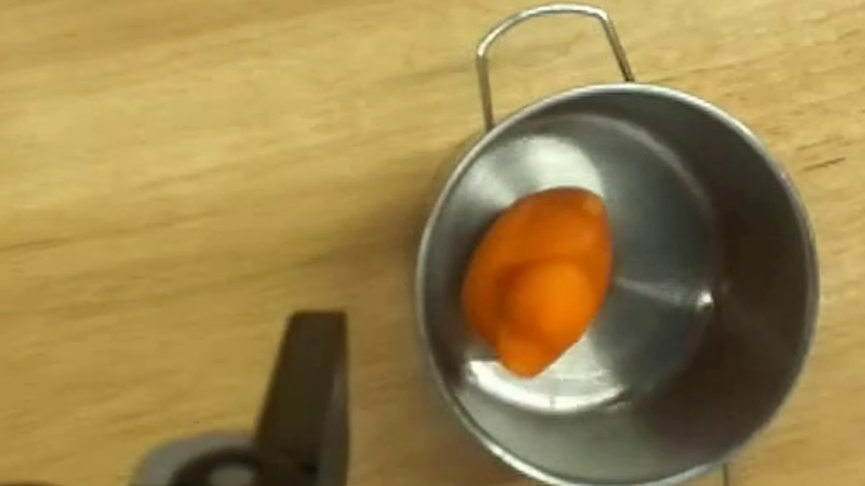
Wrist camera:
<question>Next, the distance between the round silvery metal pot located at (737, 314) and the orange rubber duck located at (537, 279).
[A] 66 mm
[B] 137 mm</question>
<answer>[A]</answer>
<question>Can I get the width of the orange rubber duck?
[A] 67 mm
[B] 17 mm
[C] 34 mm</question>
<answer>[C]</answer>
<question>depth from camera for the orange rubber duck
[A] 158 mm
[B] 45 mm
[C] 298 mm
[D] 84 mm</question>
<answer>[C]</answer>
<question>I need the length of the orange rubber duck.
[A] 48 mm
[B] 78 mm</question>
<answer>[A]</answer>
<question>What's the camera depth reading for the round silvery metal pot?
[A] 228 mm
[B] 331 mm</question>
<answer>[B]</answer>
